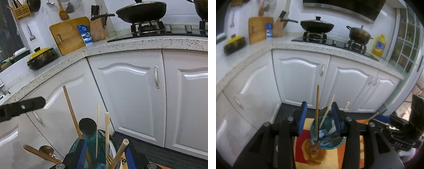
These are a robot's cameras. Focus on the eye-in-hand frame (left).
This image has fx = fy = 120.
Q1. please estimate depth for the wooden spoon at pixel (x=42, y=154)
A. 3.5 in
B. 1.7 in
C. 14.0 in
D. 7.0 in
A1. D

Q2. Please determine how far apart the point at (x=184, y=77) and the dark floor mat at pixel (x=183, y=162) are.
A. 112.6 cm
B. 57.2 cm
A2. B

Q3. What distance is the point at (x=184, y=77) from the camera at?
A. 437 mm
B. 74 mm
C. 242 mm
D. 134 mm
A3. A

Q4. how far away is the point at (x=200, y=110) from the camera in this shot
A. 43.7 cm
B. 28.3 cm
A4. A

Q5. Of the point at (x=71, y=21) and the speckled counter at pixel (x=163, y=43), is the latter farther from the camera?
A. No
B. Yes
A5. A

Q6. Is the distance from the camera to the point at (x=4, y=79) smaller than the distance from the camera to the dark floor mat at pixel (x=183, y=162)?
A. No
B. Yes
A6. A

